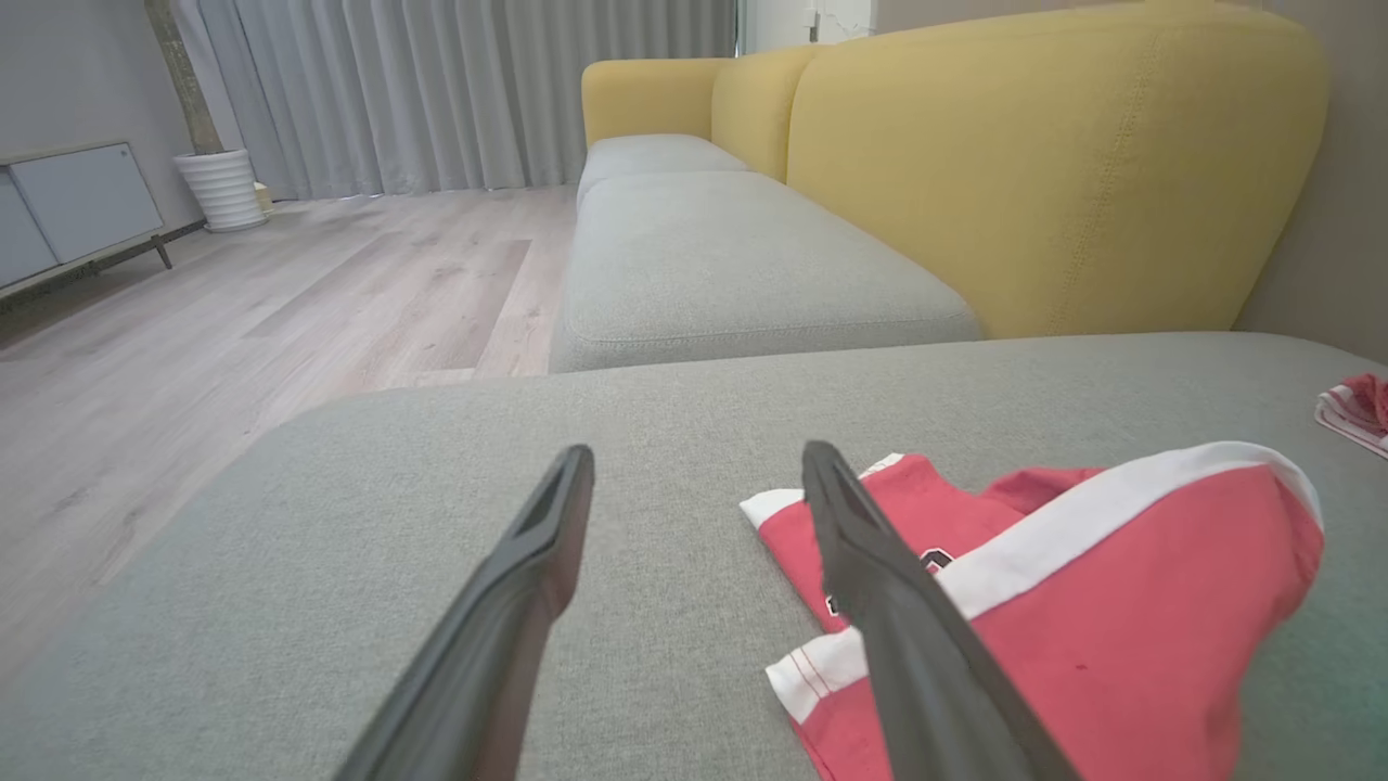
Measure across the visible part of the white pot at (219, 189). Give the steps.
Real size ≈ 28.7 cm
Opposite edges: (195, 197), (254, 179)
Size in pixels = √((254 - 195)² + (197 - 179)²) = 62 px
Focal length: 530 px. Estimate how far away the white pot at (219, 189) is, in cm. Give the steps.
Depth = focal length × real size / size in pixels = 530 × 28.7 / 62 = 245.3 cm
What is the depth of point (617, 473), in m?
0.333
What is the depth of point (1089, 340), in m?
0.515
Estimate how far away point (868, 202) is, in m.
1.062
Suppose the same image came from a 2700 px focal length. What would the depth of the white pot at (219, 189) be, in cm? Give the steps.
Depth = focal length × real size / size in pixels = 2700 × 28.7 / 62 = 1249.8 cm
